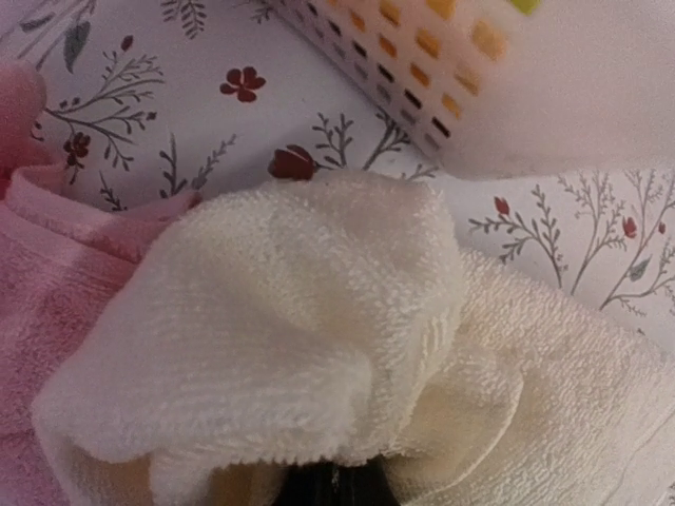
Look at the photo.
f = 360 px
Operator: How far does the camera sit from the spot at pixel <99, 93>, in cm?
Robot: Approximately 11.7 centimeters.
Operator: Along the viewing direction, how far away is the spot at pixel <520, 492>, in cm?
Robot: I'd estimate 7.2 centimeters.
Operator: Need the farther of the spot at pixel <375, 201> and the spot at pixel <309, 34> from the camera.
Robot: The spot at pixel <309, 34>, it's more distant.
Operator: Q: distance between the spot at pixel <309, 34> and the spot at pixel <99, 93>, in cm?
Robot: It comes to 8.9 centimeters.
